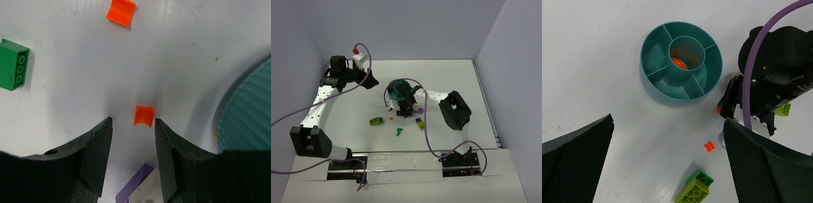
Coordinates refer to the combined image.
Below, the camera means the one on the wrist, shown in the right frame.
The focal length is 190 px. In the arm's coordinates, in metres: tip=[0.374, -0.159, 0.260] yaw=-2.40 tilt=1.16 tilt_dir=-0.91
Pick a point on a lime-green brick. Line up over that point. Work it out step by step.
Lime-green brick: pixel (691, 195)
Spot straight below the gripper: (647, 139)
Error right in the image ≈ 0.081 m
Error up in the image ≈ -0.099 m
Image right, in the arm's axes = (cos(yaw), sin(yaw)) = (cos(-2.40), sin(-2.40)) = (-0.737, -0.675)
Image up, in the arm's axes = (-sin(yaw), cos(yaw)) = (0.675, -0.737)
Move = error right × image right + error up × image up = 0.081 × (-0.737, -0.675) + (-0.099) × (0.675, -0.737) = (-0.127, 0.018) m
New position = tip + move = (0.374, -0.159) + (-0.127, 0.018) = (0.247, -0.141) m
Distance to move = √((-0.127)² + 0.018²) = 0.128 m
Already lined up (within 0.02 m)? 0.128 ≥ 0.02, so no
